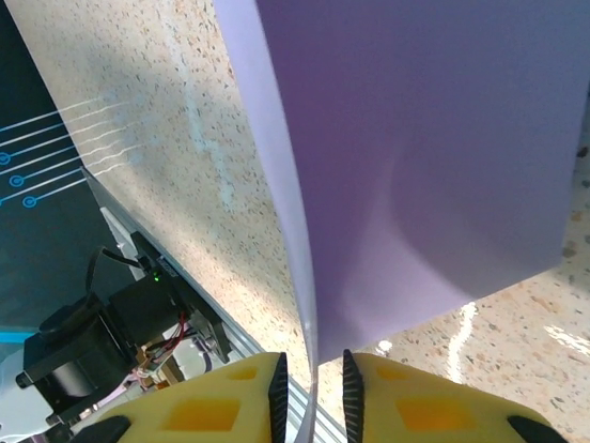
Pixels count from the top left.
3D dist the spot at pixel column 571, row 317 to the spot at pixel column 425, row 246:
4.5 centimeters.
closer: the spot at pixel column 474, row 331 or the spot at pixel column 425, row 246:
The spot at pixel column 425, row 246.
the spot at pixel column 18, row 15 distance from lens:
46.7 centimeters.
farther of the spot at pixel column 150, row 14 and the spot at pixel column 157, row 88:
The spot at pixel column 157, row 88.
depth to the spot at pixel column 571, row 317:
9.3 centimeters.
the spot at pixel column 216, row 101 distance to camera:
18.3 centimeters.
